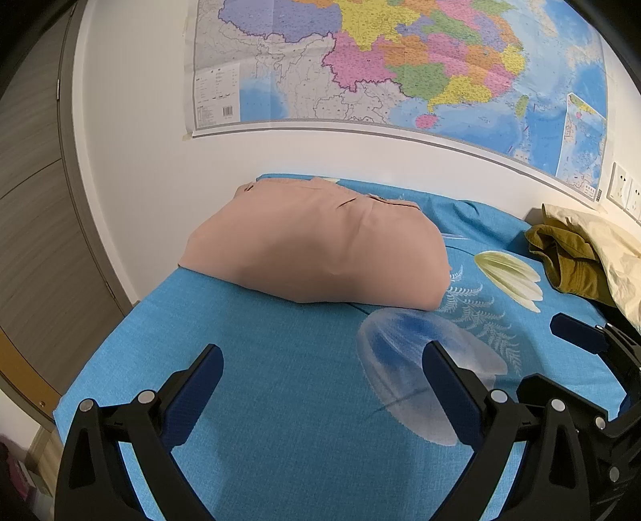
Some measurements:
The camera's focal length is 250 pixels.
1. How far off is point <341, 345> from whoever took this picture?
9 in.
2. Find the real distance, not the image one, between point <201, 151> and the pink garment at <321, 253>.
17 in.
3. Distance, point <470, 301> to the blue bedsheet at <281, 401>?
9 in.
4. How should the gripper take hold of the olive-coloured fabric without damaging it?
Pinch a fold gently
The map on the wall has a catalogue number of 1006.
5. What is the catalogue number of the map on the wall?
1006
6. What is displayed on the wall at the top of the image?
It is a map.
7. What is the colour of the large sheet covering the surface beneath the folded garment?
The sheet is blue.
